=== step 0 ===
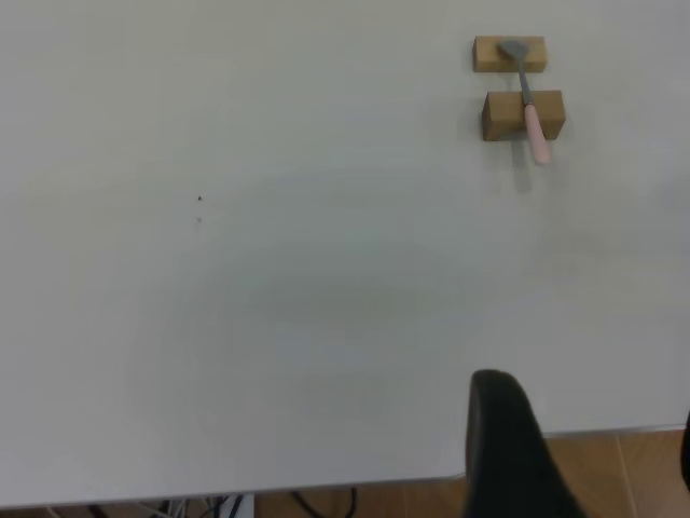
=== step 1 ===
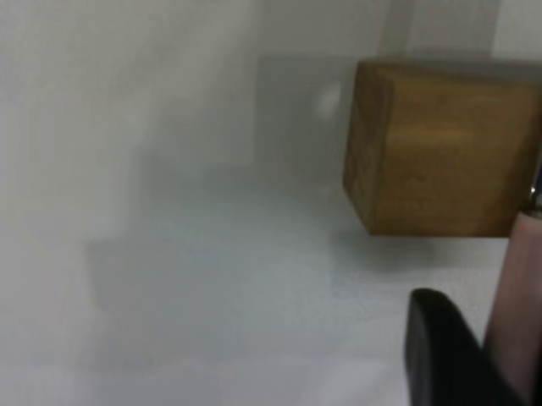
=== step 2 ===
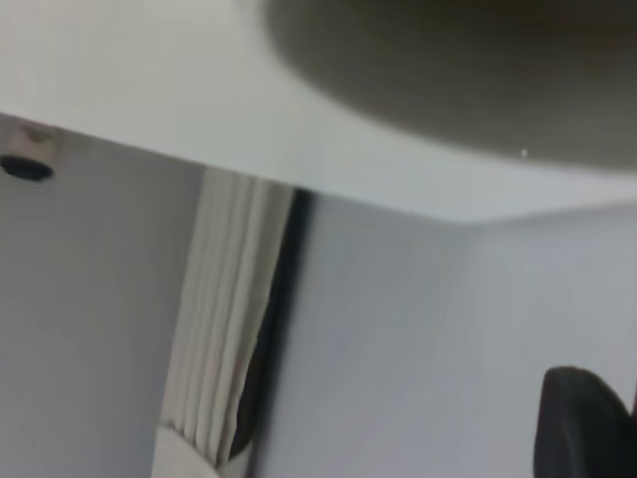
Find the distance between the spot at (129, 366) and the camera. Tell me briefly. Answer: Maybe 1226 millimetres.
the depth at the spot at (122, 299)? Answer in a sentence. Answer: I'd estimate 1233 millimetres.
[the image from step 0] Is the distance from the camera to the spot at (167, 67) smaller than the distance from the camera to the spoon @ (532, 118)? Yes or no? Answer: no
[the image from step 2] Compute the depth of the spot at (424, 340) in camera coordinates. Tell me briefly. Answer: 747 millimetres.
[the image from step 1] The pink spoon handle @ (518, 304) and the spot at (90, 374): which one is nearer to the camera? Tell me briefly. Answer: Looks like the pink spoon handle @ (518, 304).
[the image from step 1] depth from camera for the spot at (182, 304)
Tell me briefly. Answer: Depth: 147 millimetres.
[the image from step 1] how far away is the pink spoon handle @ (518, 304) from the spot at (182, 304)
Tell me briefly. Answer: Approximately 88 millimetres.
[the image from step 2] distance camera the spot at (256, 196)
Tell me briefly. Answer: 1114 millimetres or so.
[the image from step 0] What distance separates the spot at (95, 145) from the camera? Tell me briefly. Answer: 571 millimetres, roughly.
